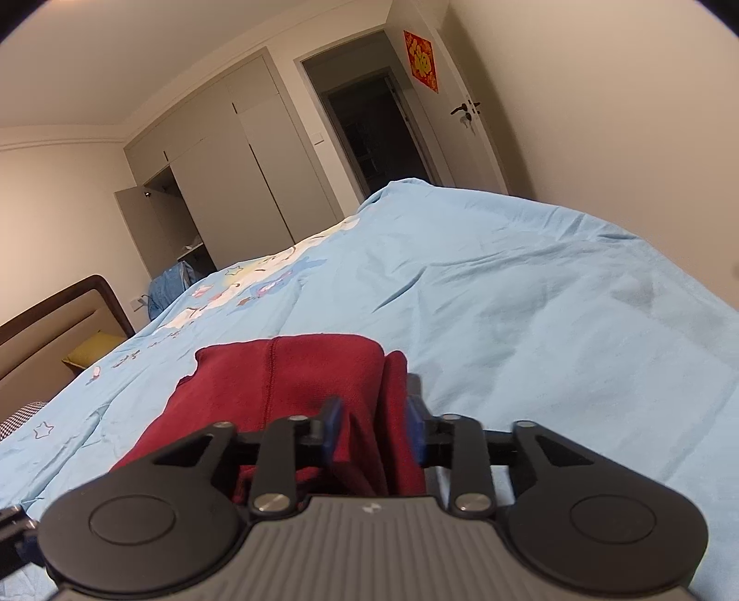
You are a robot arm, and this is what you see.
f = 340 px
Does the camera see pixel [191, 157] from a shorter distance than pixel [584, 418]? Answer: no
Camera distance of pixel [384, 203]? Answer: around 117 centimetres
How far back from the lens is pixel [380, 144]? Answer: around 394 centimetres
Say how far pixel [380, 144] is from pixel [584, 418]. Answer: around 443 centimetres
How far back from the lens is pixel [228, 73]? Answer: around 229 centimetres
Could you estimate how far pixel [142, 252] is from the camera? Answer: around 261 centimetres
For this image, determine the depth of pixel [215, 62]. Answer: around 224 centimetres
